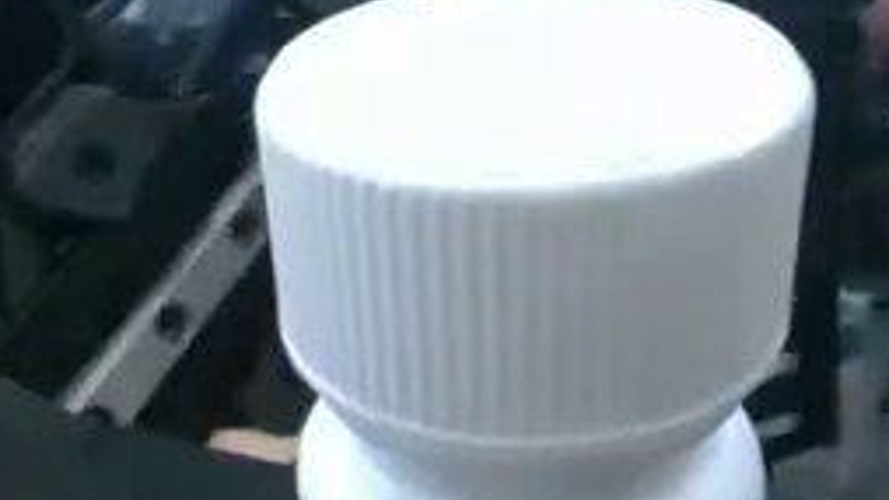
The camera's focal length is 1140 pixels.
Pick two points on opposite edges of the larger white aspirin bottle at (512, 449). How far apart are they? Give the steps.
Physical size ≈ 3.3 cm
Endpoints: (302, 449), (757, 449)
Size in the image = 757 - 302 = 455 px
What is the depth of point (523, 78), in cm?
6.7
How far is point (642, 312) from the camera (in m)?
0.06
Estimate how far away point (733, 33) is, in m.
0.07
